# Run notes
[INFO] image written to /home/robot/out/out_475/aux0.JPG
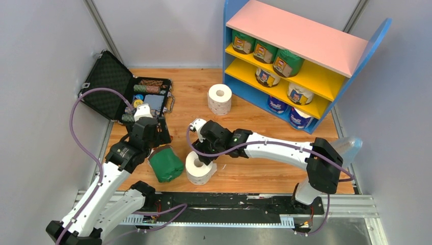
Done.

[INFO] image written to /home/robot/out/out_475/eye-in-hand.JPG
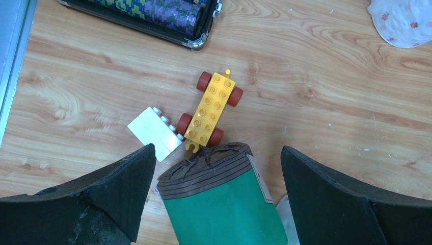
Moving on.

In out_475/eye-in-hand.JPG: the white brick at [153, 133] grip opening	4.2 cm.
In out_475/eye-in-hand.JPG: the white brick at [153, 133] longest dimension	6.3 cm.
